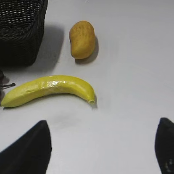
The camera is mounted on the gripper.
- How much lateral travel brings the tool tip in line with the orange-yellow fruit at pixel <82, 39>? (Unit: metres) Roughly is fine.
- 0.04 m left, more or less.
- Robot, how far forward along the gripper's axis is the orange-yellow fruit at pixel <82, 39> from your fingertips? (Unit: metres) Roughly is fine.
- Roughly 0.34 m ahead of the tips.
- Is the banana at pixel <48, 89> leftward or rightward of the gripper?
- I'd say left.
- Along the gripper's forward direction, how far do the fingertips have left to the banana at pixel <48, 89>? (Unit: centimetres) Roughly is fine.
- The banana at pixel <48, 89>: 25 cm.
